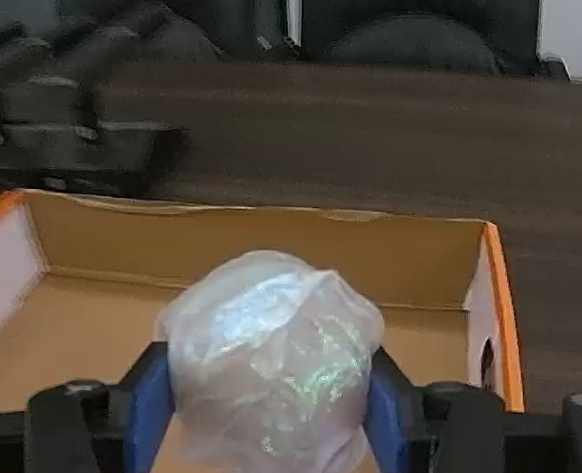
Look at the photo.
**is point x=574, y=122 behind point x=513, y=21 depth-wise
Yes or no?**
No

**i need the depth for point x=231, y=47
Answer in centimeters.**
131.3 centimeters

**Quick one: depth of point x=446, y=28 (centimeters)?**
118.9 centimeters

